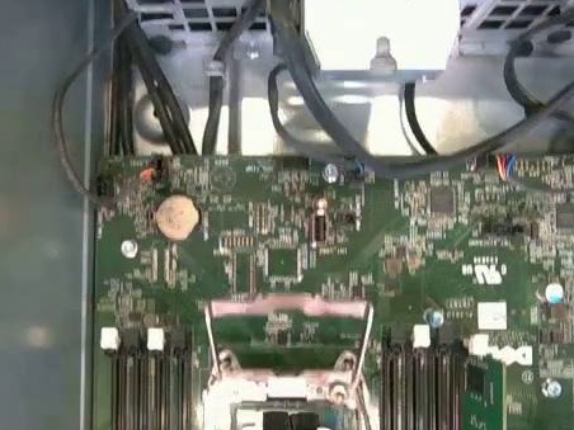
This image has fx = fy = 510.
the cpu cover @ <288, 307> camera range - 9.1 inches
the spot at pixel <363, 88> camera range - 10.1 inches
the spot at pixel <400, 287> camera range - 9.2 inches
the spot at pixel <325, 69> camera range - 6.3 inches
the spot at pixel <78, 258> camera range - 8.6 inches
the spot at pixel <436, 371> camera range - 8.9 inches
